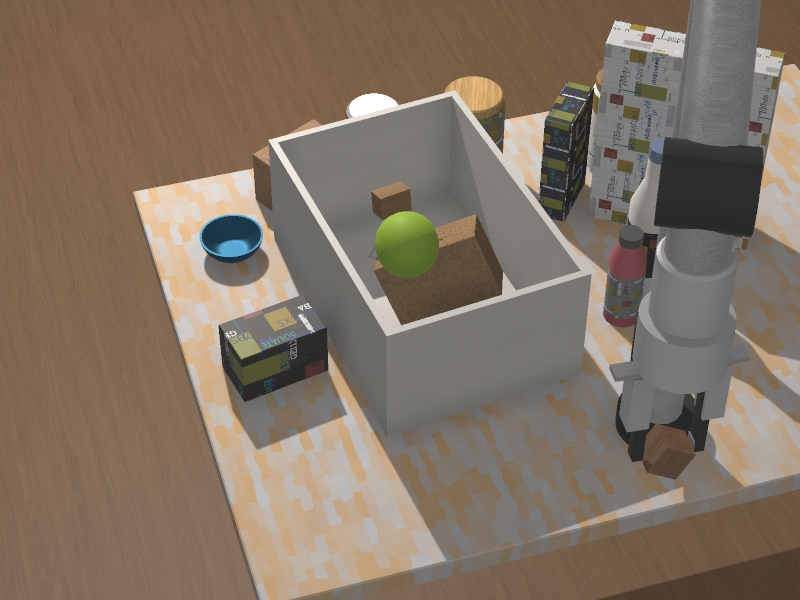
farther one between point (x=238, y=191) and point (x=325, y=109) - point (x=325, y=109)
3D dist the box seen at (x=449, y=275) to the block seen at (x=391, y=200) - 0.4 ft
point (x=97, y=328)/the box seen at (x=449, y=275) farther from lens - point (x=97, y=328)
farther target (the block seen at (x=391, y=200), point (x=64, y=102)) - point (x=64, y=102)
point (x=245, y=254) depth value - 7.6 ft
camera depth of point (x=374, y=192) - 7.3 ft
camera-to-point (x=384, y=193) distance - 7.3 ft
